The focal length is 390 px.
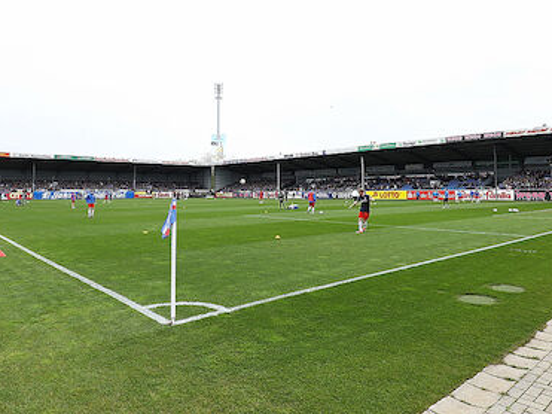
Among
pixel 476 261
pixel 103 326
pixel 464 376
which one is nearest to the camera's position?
pixel 464 376

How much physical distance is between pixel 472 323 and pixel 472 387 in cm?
213

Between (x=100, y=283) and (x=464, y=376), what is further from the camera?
(x=100, y=283)

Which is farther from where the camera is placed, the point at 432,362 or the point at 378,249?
the point at 378,249

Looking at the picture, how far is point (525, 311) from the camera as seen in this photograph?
6.60 metres

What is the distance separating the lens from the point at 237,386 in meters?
4.00

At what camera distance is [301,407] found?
11.8 ft

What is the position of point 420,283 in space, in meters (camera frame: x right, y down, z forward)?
(3.09, 1.66, 8.51)

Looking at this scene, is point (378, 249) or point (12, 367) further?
point (378, 249)

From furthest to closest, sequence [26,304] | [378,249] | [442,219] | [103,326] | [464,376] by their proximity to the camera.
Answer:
1. [442,219]
2. [378,249]
3. [26,304]
4. [103,326]
5. [464,376]

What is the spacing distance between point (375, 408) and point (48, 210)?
4100cm

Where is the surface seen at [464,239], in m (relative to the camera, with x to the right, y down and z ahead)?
(7.65, 1.32, 16.16)

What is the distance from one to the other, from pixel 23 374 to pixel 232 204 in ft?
151

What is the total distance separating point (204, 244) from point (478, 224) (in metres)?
16.0

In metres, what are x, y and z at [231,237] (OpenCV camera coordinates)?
(-1.95, 1.34, 17.05)

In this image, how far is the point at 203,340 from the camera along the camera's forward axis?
5282 mm

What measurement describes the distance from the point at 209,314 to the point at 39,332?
2.47 meters

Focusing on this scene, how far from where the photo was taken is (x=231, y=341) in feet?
17.1

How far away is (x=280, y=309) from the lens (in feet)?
22.0

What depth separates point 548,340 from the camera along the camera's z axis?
17.8 ft

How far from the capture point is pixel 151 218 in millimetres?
28160

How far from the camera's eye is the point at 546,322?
6.13 m

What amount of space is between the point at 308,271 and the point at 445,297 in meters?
3.42
